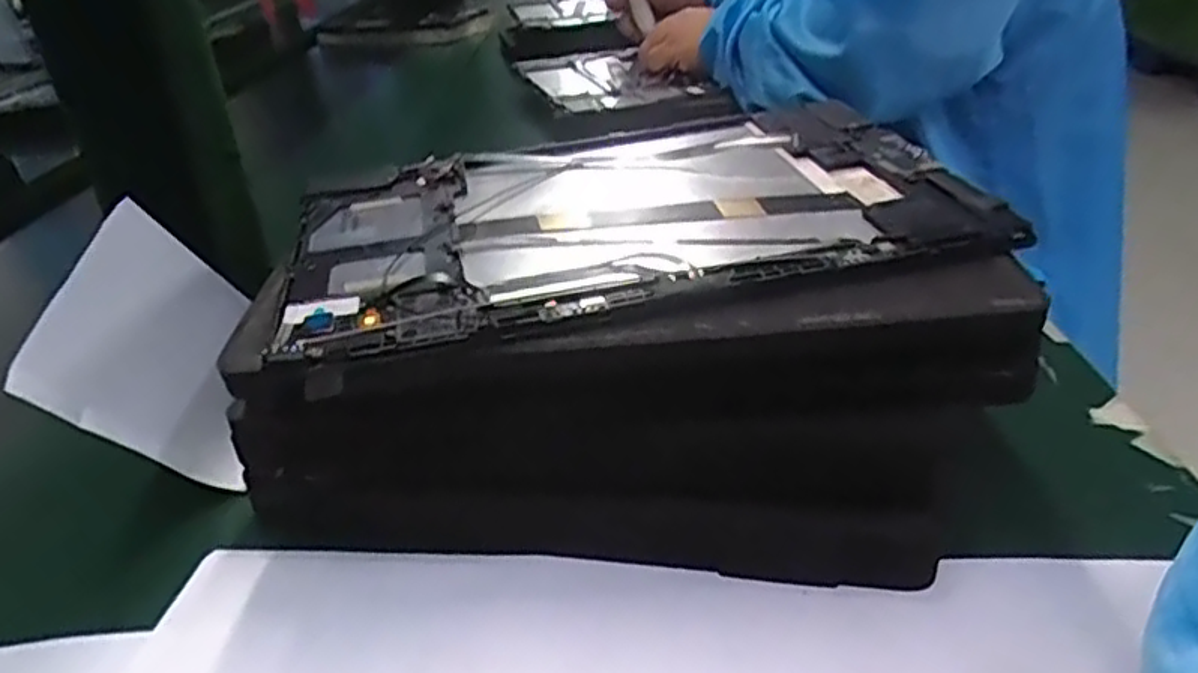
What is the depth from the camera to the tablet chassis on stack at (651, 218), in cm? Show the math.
Edge pixels: (266, 347), (1031, 237)
Real span across the view ≈ 28.6 cm
Apparent span = sqrt((1031 - 266)^2 + (347 - 237)^2) = 773 px
Focal length ≈ 840 px
Distance = focal length * real span / apparent span = 840 * 28.6 / 773 = 31.1 cm
